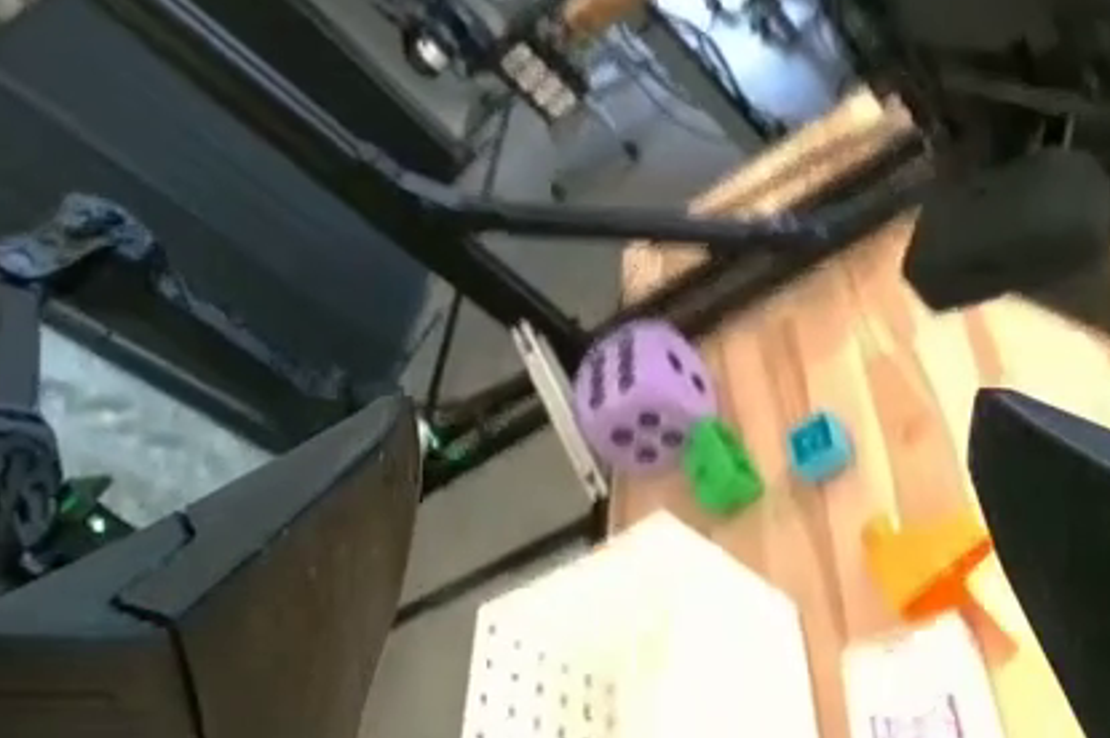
Would the green block @ (723, 474) make it through a 2cm-wide passage? Write 1 for yes and 0 for no.
Answer:
0
Measure the green block @ (723, 474) for me, longest side. I need it in centimeters.
Answer:
6.5
Depth of the green block @ (723, 474) from the viewer? I need it in centimeters.
Answer:
57.3
